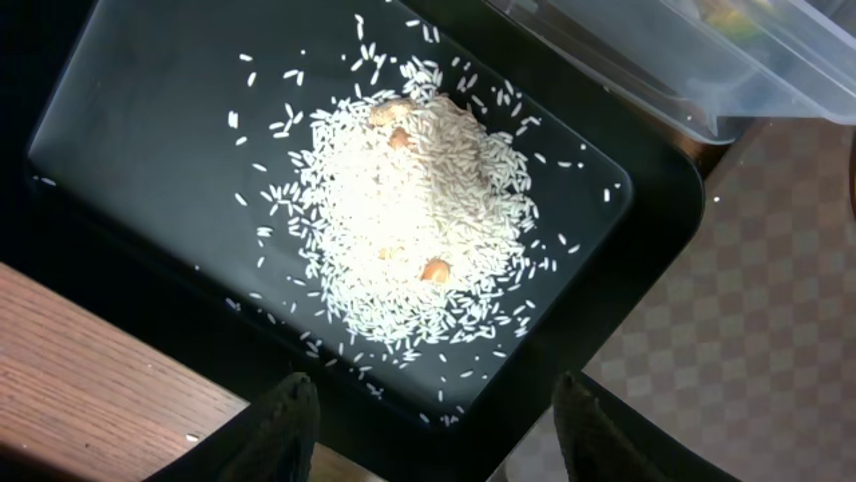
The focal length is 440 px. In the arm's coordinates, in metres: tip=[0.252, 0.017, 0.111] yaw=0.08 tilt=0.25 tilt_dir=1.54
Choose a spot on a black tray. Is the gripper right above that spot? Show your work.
Black tray: pixel (162, 313)
Where the gripper would land: (422, 263)
Gap right in the picture ≈ -0.119 m
Gap up in the picture ≈ -0.021 m
Picture right, in the arm's axes = (cos(yaw), sin(yaw)) = (cos(0.08), sin(0.08)) = (0.997, 0.080)
Picture up, in the arm's axes = (-sin(yaw), cos(yaw)) = (-0.080, 0.997)
Move = gap right × picture right + gap up × picture up = -0.119 × (0.997, 0.080) + (-0.021) × (-0.080, 0.997) = (-0.117, -0.030) m
Target = tip + move = (0.252, 0.017) + (-0.117, -0.030) = (0.135, -0.013) m
Distance to move = √((-0.117)² + (-0.030)²) = 0.121 m
Lined up (within 0.02 m)? 0.121 ≥ 0.02, so no
